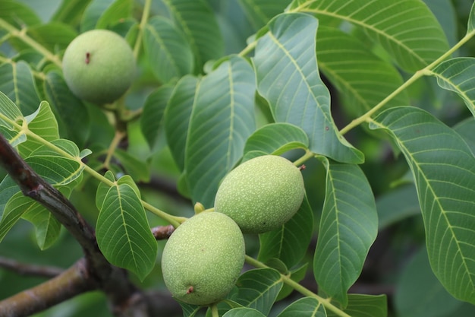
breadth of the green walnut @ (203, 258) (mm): 40
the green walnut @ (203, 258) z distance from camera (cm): 47.6
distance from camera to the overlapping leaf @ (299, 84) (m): 0.540
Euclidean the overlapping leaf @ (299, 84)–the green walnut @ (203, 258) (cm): 12.5
